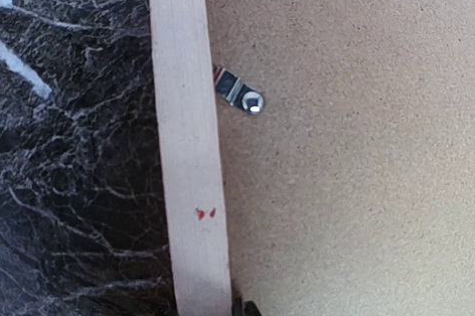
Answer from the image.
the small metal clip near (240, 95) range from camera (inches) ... 4.2
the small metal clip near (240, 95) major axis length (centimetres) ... 1.8
